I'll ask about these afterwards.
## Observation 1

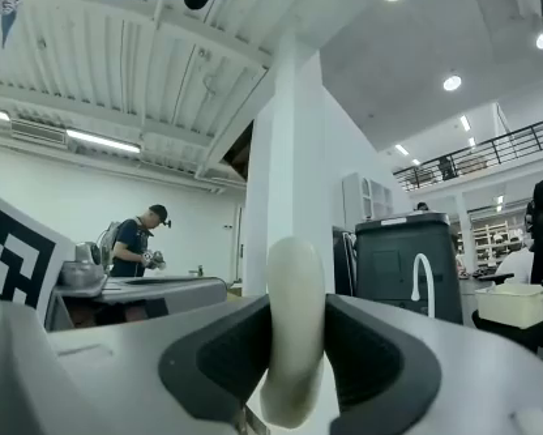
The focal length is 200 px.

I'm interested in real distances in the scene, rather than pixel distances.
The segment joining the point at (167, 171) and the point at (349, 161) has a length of 3.39 metres.
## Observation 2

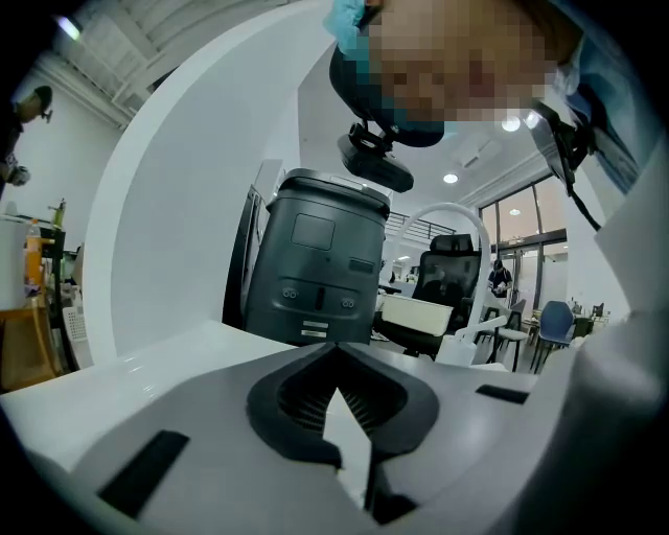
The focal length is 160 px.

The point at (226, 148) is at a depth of 0.20 metres.
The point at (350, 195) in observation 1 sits 2.30 metres from the camera.
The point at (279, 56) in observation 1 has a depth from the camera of 1.18 metres.
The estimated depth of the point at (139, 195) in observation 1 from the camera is 3.56 metres.
